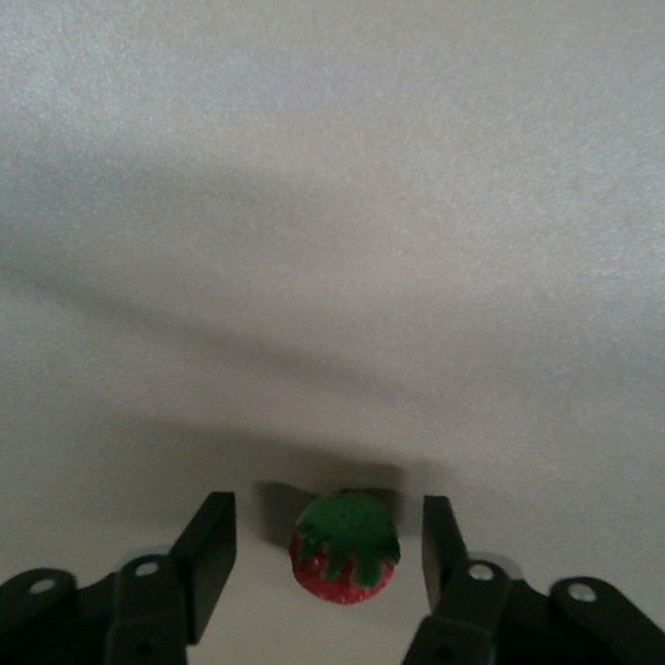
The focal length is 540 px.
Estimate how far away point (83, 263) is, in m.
0.150
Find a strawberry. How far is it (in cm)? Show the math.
Location: (344, 546)
Endpoints: (334, 495), (354, 603)
Span in the image = √((354 − 334)² + (603 − 495)²) = 110 px
Real span ≈ 2.9 cm
Depth = focal length × real span / span in the image = 540 × 2.9 / 110 = 14.2 cm
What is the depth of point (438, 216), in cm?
14.8
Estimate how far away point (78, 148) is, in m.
0.143
